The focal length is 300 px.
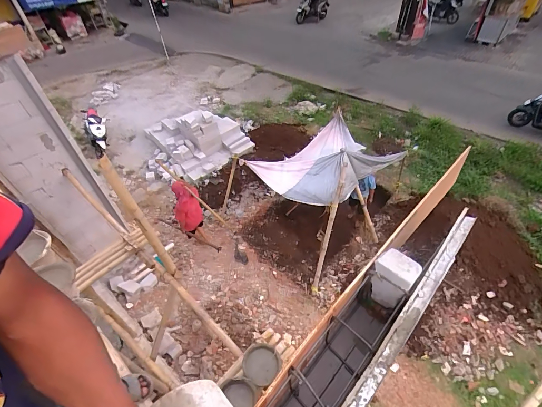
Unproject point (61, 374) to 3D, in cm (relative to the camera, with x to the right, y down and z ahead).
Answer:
(-23.8, 19.4, 33.7)

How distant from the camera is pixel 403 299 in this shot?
0.847 meters

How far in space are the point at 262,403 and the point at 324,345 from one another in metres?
0.308

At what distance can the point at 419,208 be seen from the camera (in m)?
1.050

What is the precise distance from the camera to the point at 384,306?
937mm

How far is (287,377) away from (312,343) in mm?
101

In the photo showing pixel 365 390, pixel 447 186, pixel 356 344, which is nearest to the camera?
pixel 365 390

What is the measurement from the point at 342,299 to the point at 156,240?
7.092ft

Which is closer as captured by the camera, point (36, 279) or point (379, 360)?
point (36, 279)

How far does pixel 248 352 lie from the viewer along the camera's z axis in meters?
2.101

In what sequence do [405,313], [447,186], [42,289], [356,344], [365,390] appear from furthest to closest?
[447,186] → [356,344] → [405,313] → [365,390] → [42,289]

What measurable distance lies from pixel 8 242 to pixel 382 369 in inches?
29.47

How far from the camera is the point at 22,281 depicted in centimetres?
30.4

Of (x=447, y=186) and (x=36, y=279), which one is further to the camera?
(x=447, y=186)

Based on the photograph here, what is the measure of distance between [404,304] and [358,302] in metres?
0.198

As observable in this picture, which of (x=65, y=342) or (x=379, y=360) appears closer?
(x=65, y=342)

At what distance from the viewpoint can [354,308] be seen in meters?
1.008

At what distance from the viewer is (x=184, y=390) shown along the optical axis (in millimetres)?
563

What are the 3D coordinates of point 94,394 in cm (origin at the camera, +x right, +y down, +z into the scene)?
(-20.9, 22.5, 35.1)

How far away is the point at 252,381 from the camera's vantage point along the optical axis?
193.6 cm

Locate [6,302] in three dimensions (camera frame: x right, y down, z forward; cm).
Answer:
(-25.4, 9.5, 28.5)

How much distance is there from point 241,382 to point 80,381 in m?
1.877

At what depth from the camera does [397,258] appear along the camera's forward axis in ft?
2.805
